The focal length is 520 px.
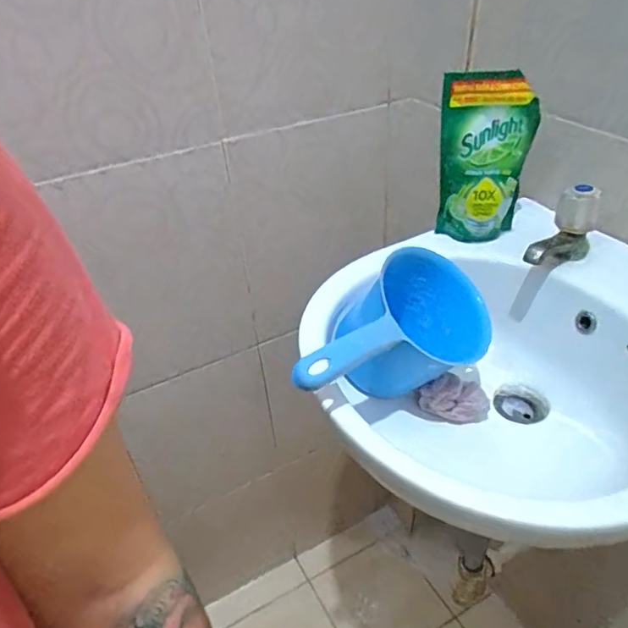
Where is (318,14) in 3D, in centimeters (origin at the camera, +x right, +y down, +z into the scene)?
(0.7, -36.0, 66.2)

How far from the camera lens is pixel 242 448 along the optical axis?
87.7cm

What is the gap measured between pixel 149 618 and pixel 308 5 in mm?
657

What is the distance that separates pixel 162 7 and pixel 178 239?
26.6 centimetres

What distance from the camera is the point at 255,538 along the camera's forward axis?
47.53 inches

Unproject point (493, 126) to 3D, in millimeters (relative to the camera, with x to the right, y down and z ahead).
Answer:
(198, -205, 586)

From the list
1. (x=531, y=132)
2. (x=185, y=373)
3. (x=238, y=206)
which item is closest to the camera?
(x=531, y=132)

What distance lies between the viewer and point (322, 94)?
2.223 feet

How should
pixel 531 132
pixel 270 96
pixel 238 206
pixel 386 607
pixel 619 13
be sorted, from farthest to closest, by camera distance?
pixel 386 607 > pixel 238 206 > pixel 270 96 > pixel 531 132 > pixel 619 13

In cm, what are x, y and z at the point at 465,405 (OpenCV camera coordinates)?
(16.5, 10.1, 55.2)

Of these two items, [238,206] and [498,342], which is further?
[238,206]

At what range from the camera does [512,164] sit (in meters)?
0.599

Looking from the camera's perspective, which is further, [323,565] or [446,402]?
[323,565]

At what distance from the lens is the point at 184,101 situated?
0.614m

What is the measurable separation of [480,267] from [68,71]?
49.0 centimetres

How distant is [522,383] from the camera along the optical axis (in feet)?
2.000

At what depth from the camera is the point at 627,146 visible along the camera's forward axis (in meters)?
0.579

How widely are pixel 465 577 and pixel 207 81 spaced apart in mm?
829

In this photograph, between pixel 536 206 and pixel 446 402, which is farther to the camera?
pixel 536 206

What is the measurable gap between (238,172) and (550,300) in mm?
417

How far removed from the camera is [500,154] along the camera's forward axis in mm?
597

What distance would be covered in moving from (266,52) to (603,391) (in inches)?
21.12

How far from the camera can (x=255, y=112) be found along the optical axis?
65.3cm
